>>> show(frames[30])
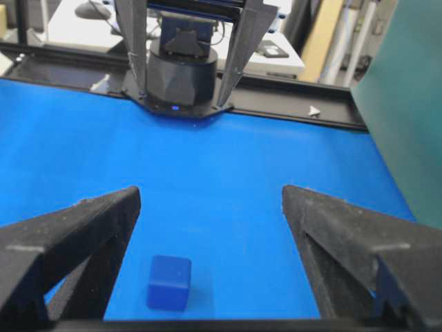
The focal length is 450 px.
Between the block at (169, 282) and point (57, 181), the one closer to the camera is the block at (169, 282).
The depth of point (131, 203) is 147 mm.
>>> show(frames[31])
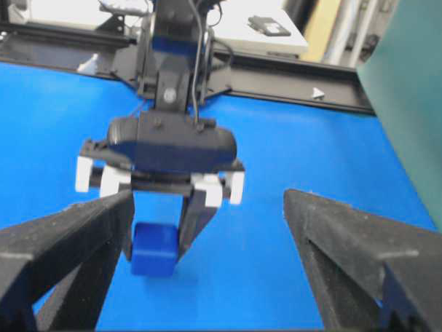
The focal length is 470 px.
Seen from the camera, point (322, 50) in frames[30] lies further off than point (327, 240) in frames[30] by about 1954 mm.
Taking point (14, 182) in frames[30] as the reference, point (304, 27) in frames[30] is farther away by 1504 mm.
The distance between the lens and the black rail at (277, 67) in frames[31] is 890 mm.
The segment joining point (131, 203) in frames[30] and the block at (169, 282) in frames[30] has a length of 276 mm.
